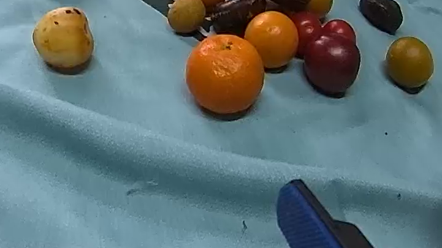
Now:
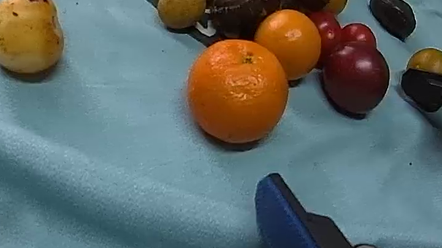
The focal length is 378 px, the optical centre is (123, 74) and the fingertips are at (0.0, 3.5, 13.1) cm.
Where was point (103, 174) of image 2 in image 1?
[119, 128]
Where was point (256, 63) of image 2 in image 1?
[234, 49]
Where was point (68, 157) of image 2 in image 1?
[95, 117]
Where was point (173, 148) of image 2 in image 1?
[174, 116]
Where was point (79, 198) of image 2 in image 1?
[100, 144]
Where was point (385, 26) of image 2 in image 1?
[372, 21]
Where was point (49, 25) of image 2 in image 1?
[82, 30]
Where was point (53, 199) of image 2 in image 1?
[82, 147]
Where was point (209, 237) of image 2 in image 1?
[194, 170]
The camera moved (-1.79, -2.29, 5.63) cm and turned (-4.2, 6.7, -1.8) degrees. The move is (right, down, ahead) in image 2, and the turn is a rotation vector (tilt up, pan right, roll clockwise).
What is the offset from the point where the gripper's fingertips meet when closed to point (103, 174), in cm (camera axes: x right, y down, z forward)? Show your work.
Same point in image 1: (119, 128)
Lens distortion: small
With the camera's turn undone = (119, 128) rotated by (4.2, -6.7, 1.8) degrees = (73, 99)
Shift in y = 99 − 174 = -75 px
Pixels from centre = 99 − 74 = 25 px
Depth = (focal length × move down − pixels from centre × move ahead) / shift = (378 × (-2.29) − 25 × 5.63) / (-75) = (-865.62 − 140.75) / (-75) = -1006.37 / (-75) = 13.4 cm
Right of the camera = (x − centre x) × depth / focal length = (103 − 123) × 13.4 / 378 = -0.7 cm
Down from the camera = (y − centre y) × depth / focal length = (174 − 74) × 13.4 / 378 = 3.5 cm
Offset = (right, down, depth) − fingertips = (-0.7, 3.5, 13.4) − (0.0, 3.5, 13.1) = (-0.7, 0.0, 0.3) cm
Between the fingers? yes
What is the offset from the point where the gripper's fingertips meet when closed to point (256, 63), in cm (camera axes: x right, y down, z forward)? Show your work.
Same point in image 1: (234, 49)
Lens distortion: small
With the camera's turn undone = (234, 49) rotated by (4.2, -6.7, 1.8) degrees = (189, 25)
Shift in x = 189 − 256 = -67 px
Pixels from centre = 189 − 123 = 66 px
Depth = (focal length × move right − pixels from centre × move ahead) / shift = (378 × (-1.79) − 66 × 5.63) / (-67) = (-676.62 − 371.58) / (-67) = -1048.2 / (-67) = 15.6 cm
Right of the camera ≈ 5.8 cm
Down from the camera ≈ -0.5 cm
Offset = (right, down, depth) − fingertips = (5.8, -0.5, 15.6) − (0.0, 3.5, 13.1) = (5.8, -4.0, 2.5) cm
Between the fingers? no
